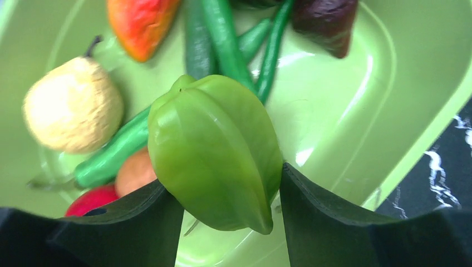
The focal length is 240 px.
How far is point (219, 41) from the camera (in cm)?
17.1
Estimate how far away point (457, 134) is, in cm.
20.8
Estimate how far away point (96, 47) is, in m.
0.232
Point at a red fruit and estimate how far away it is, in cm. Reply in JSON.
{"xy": [101, 196], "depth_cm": 21.2}
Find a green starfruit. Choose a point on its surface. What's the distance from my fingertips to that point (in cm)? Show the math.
Where the fingertips would meet: pixel (233, 166), depth: about 14.9 cm
Green starfruit: pixel (215, 154), depth: about 9.1 cm
Forward = object depth - fingertip depth = 9.1 - 14.9 = -5.8 cm
Right of the fingertips: about -0.6 cm
Down from the fingertips: about -1.2 cm
Total distance = sqrt(forward^2 + right^2 + down^2) = sqrt((-5.8)^2 + (-0.6)^2 + (-1.2)^2) = 6.0 cm
